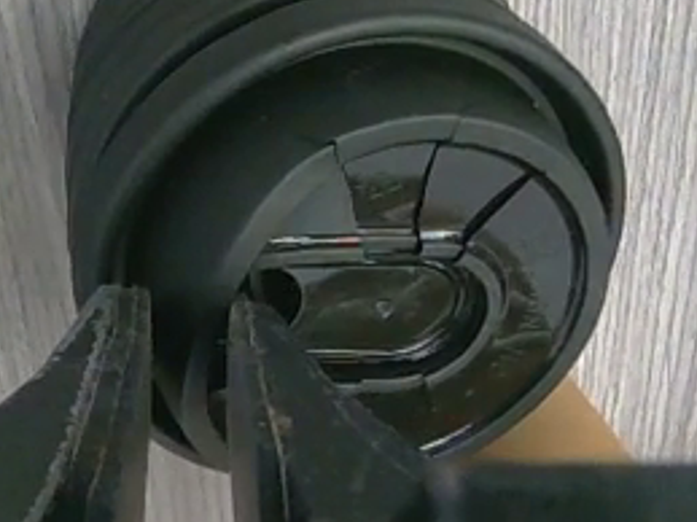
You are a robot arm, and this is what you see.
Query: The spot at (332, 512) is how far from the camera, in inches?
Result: 3.0
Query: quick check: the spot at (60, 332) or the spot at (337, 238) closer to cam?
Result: spot at (337, 238)
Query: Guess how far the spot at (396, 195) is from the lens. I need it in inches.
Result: 5.6
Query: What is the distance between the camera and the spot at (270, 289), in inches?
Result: 5.9
